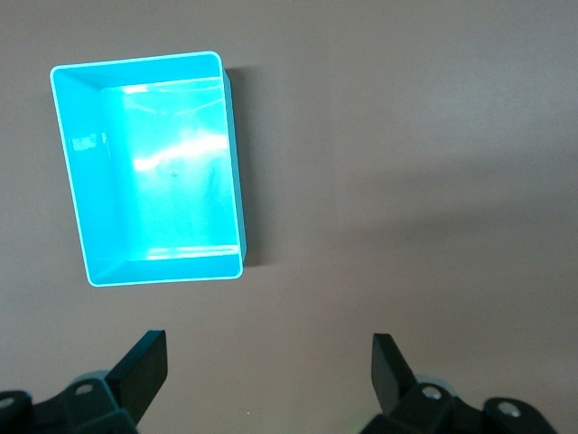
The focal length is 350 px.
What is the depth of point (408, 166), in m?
0.58
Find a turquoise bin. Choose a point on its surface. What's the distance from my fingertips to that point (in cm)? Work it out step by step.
Where the fingertips would meet: at (269, 353), depth ≈ 16.4 cm
Turquoise bin: at (147, 127), depth ≈ 58.4 cm
Forward = object depth − fingertip depth = 58.4 − 16.4 = 42.0 cm
Right of the fingertips ≈ -23.1 cm
Down from the fingertips ≈ -21.9 cm
Distance = √(forward² + right² + down²) = √(42.0² + (-23.1)² + (-21.9)²) = 52.7 cm
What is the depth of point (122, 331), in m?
0.65
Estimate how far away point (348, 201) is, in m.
0.60
